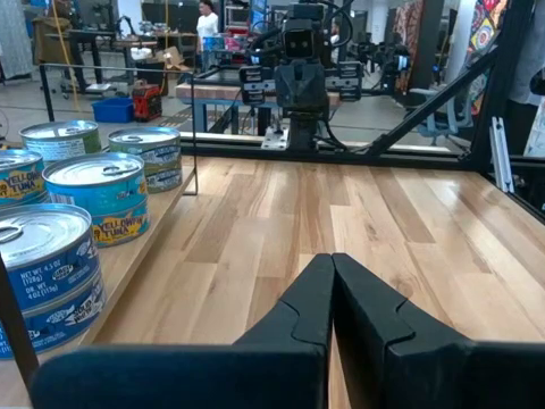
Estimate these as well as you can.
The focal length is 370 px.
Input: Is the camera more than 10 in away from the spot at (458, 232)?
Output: yes
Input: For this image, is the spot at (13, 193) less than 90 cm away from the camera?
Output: yes
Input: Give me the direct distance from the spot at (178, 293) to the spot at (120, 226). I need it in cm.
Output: roughly 8.3 cm
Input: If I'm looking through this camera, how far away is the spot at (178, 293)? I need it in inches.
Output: The depth is 14.3 in.
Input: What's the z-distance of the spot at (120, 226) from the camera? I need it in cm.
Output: It's about 34.8 cm away.
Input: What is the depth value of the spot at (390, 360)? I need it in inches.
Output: 2.2 in or so.
